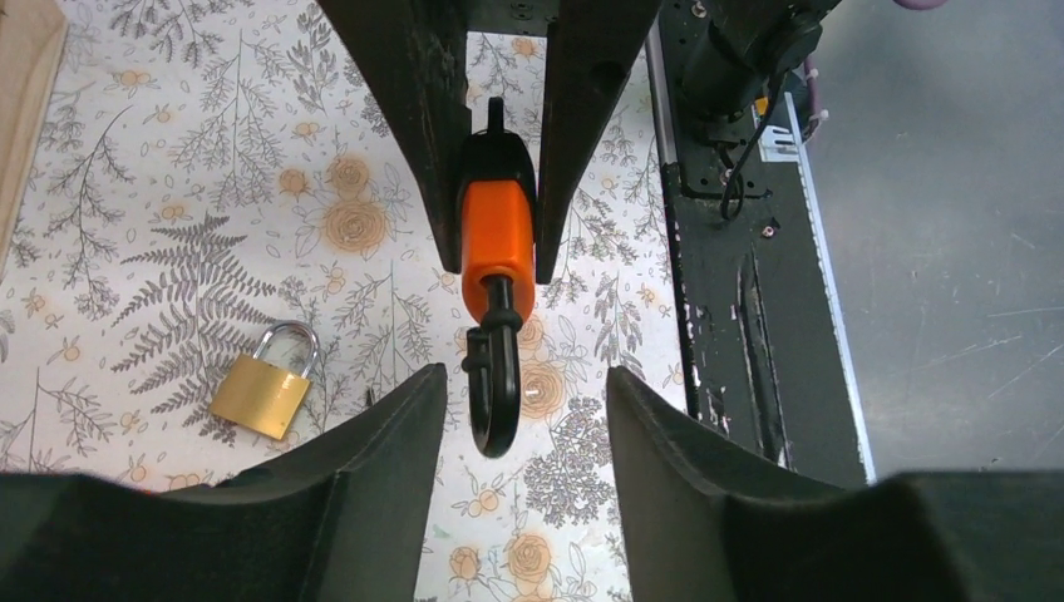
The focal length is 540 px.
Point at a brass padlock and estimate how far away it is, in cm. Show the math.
Position in the image: (260, 394)
Edges: (244, 425), (297, 321)
Size in pixels = sqrt((297 - 244)**2 + (425 - 321)**2) = 117 px
Actual size ~ 7.1 cm
Depth = focal length * actual size / size in pixels = 540 * 7.1 / 117 = 32.8 cm
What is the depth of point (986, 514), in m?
0.032
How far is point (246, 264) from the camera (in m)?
0.363
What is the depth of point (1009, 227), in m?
0.471
